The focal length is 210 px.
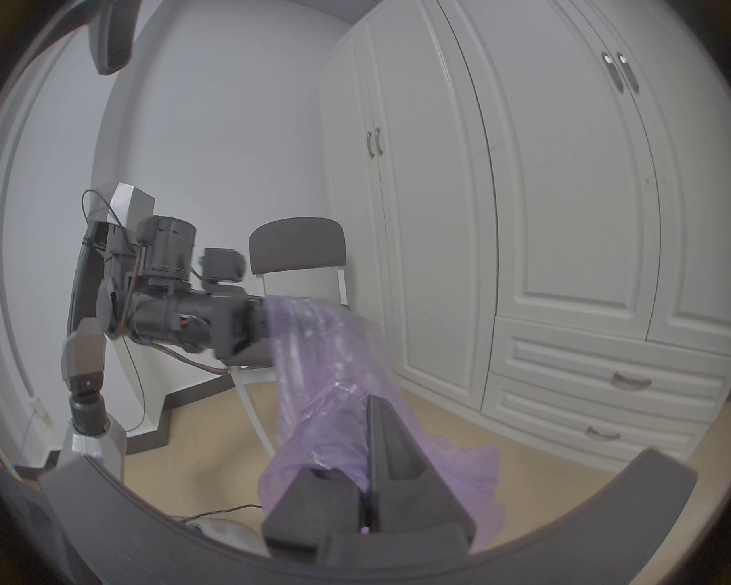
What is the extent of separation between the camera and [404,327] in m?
0.80

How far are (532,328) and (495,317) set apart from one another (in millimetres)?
103

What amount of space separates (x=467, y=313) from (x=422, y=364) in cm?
30.3

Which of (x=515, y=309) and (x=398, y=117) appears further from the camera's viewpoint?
(x=398, y=117)

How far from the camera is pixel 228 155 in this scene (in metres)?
0.83

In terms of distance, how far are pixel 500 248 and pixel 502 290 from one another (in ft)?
0.36

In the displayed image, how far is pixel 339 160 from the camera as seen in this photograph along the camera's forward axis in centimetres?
85.9

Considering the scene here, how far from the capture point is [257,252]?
2.419 ft

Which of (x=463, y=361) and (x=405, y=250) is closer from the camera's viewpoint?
(x=463, y=361)

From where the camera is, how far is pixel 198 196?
2.584 feet

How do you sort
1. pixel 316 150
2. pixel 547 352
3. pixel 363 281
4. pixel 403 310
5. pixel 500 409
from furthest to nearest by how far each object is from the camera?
pixel 316 150
pixel 363 281
pixel 403 310
pixel 500 409
pixel 547 352

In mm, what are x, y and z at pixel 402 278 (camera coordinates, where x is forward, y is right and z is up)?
(747, 139, 53)

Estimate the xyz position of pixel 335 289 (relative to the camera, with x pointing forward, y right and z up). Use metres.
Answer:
(1.319, -0.195, 0.021)

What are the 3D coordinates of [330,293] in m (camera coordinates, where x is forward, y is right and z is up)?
(1.316, -0.229, -0.005)

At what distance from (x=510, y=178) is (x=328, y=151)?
863 mm

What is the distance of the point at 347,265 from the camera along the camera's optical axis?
992mm

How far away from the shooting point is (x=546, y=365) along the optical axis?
40.9 cm

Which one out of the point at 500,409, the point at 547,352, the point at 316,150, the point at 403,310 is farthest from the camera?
the point at 316,150

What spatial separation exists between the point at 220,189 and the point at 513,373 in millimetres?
1443

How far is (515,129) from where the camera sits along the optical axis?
1.121 ft

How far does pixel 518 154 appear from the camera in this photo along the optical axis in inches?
14.15

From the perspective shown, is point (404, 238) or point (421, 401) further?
point (421, 401)

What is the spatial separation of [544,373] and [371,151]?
36.39 inches
